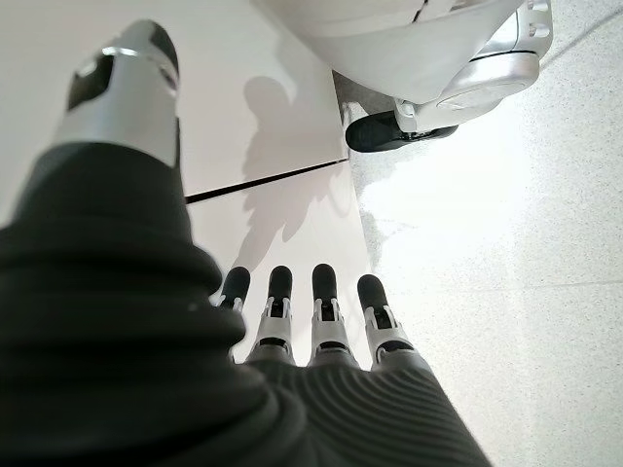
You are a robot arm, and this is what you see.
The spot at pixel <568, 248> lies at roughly 552 millimeters from the camera.
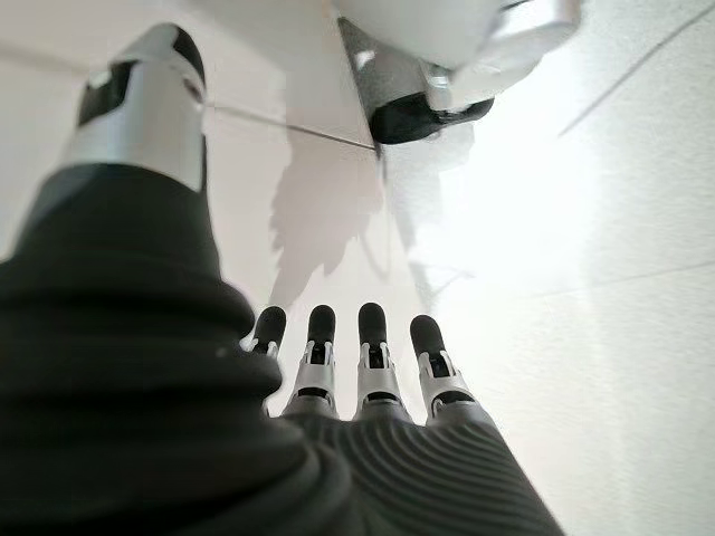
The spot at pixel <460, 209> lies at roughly 611 millimeters from the camera.
